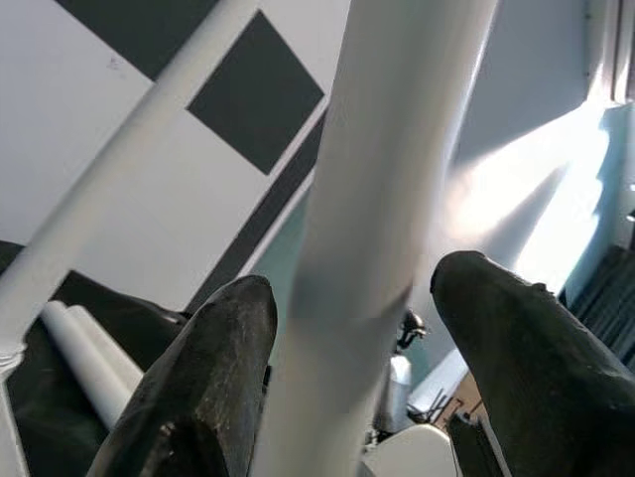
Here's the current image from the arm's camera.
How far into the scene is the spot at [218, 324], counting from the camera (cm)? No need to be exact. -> The spot at [218, 324] sits about 7cm away.
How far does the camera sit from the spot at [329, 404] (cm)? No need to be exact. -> Roughly 10cm from the viewpoint.
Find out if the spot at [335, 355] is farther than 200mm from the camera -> no
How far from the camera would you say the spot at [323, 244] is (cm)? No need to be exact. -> 10cm from the camera.
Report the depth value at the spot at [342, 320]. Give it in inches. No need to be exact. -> Looks like 4in.
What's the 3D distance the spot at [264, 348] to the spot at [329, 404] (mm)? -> About 26mm, straight-line.
